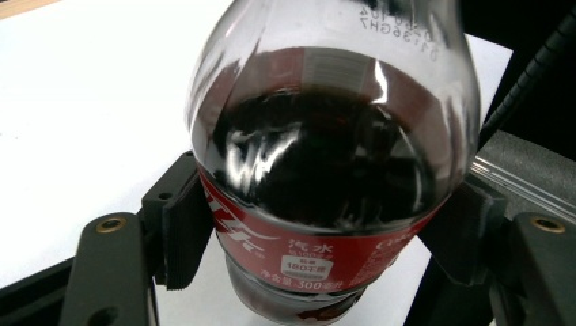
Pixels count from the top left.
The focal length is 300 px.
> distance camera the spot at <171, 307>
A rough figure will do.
0.16 m
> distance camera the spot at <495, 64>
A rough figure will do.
0.35 m
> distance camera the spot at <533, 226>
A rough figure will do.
0.06 m
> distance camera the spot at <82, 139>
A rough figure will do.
0.23 m
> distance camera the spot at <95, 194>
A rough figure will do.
0.20 m
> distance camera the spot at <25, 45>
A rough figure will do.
0.30 m
